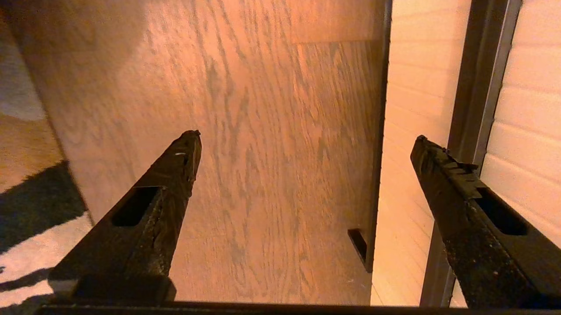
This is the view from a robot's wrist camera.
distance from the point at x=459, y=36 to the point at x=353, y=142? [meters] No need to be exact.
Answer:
Around 0.28 m.
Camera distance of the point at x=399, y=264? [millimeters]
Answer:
It's 332 mm away.
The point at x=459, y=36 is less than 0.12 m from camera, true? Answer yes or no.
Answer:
no
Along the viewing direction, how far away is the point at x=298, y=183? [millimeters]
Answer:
Depth: 480 mm.
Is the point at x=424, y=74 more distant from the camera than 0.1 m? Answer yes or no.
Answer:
yes
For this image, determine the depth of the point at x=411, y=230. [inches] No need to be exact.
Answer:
The depth is 12 in.
